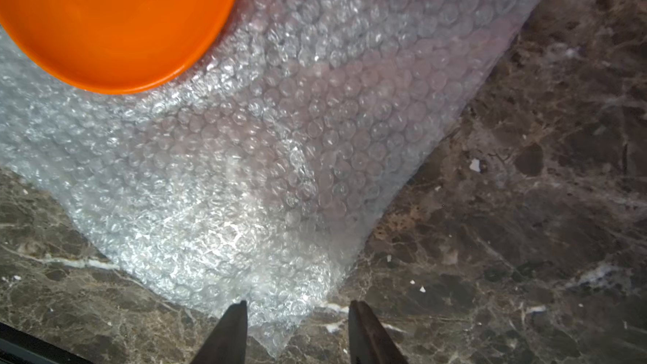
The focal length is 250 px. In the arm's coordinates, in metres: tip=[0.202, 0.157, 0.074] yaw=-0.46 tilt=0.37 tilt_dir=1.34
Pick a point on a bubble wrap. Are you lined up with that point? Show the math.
Bubble wrap: pixel (228, 179)
Spot straight below the gripper: (304, 250)
Offset right in the picture ≈ -0.048 m
Offset up in the picture ≈ 0.042 m
Picture right, in the arm's axes = (cos(yaw), sin(yaw)) = (cos(-0.46), sin(-0.46)) = (0.896, -0.444)
Picture up, in the arm's axes = (-sin(yaw), cos(yaw)) = (0.444, 0.896)
Move = offset right × picture right + offset up × picture up = -0.048 × (0.896, -0.444) + 0.042 × (0.444, 0.896) = (-0.024, 0.059) m
Target = tip + move = (0.202, 0.157) + (-0.024, 0.059) = (0.178, 0.216) m
Distance to move = √((-0.024)² + 0.059²) = 0.064 m
Lined up (within 0.02 m)? 0.064 ≥ 0.02, so no
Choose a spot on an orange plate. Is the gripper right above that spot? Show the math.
Orange plate: pixel (114, 20)
Spot straight below the gripper: (304, 250)
Offset right in the picture ≈ -0.112 m
Offset up in the picture ≈ 0.129 m
Picture right, in the arm's axes = (cos(yaw), sin(yaw)) = (cos(-0.46), sin(-0.46)) = (0.896, -0.444)
Picture up, in the arm's axes = (-sin(yaw), cos(yaw)) = (0.444, 0.896)
Move = offset right × picture right + offset up × picture up = -0.112 × (0.896, -0.444) + 0.129 × (0.444, 0.896) = (-0.043, 0.165) m
Target = tip + move = (0.202, 0.157) + (-0.043, 0.165) = (0.159, 0.322) m
Distance to move = √((-0.043)² + 0.165²) = 0.171 m
Lined up (within 0.02 m)? 0.171 ≥ 0.02, so no
